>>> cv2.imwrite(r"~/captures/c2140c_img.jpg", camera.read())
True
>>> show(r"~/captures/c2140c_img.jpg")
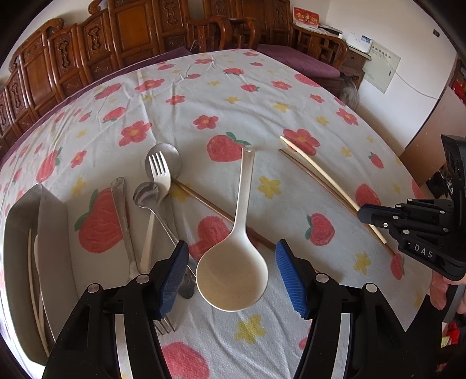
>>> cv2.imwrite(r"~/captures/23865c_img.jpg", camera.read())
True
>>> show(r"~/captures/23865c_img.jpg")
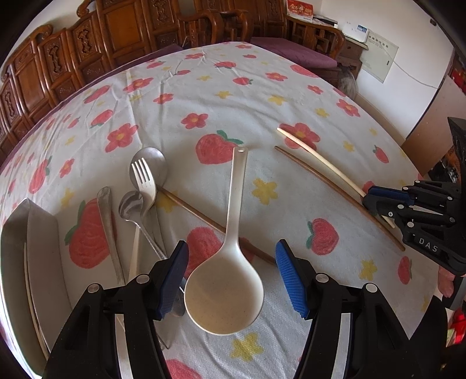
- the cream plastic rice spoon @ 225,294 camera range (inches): 4.5
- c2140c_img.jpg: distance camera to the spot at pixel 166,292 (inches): 2.9
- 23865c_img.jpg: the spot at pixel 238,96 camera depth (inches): 9.7
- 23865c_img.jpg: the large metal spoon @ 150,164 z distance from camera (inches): 6.1
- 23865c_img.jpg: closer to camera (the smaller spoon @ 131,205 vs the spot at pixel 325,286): spot at pixel 325,286
